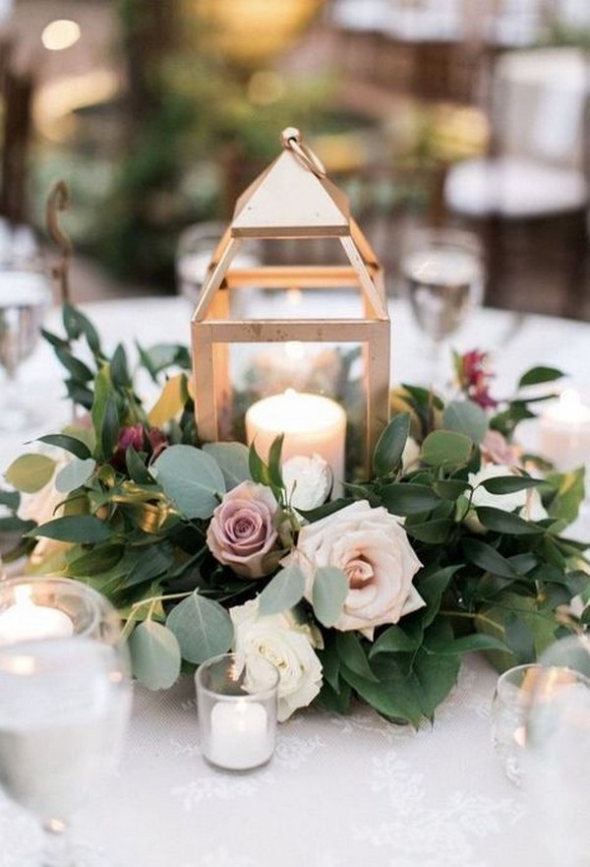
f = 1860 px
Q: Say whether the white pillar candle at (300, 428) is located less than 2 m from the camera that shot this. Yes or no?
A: Yes
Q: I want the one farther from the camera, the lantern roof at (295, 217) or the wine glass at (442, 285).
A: wine glass
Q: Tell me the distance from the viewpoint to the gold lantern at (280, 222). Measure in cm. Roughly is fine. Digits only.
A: 132
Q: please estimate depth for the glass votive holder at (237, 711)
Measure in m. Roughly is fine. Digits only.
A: 1.18
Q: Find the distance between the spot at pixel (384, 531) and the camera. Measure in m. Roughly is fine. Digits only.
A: 1.23
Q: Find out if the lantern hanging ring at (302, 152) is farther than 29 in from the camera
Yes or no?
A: Yes
